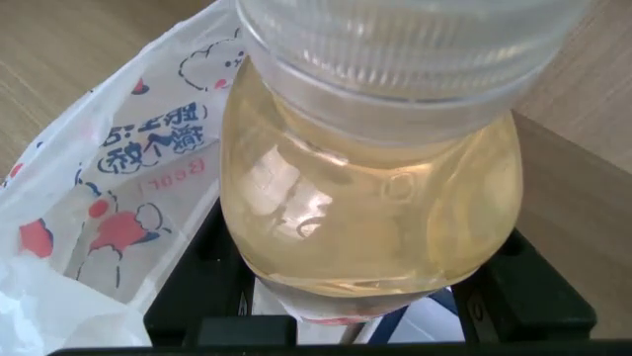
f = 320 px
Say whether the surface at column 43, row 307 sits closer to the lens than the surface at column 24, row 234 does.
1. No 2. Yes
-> 2.
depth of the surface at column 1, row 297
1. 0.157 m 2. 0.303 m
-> 1.
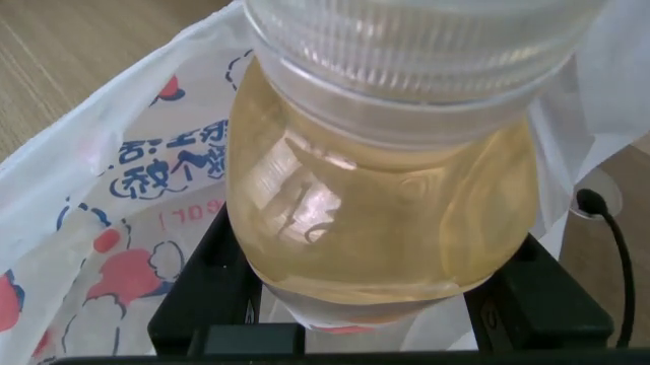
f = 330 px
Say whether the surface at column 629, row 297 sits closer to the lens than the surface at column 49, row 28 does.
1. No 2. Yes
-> 2.
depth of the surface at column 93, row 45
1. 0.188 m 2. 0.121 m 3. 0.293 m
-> 3.
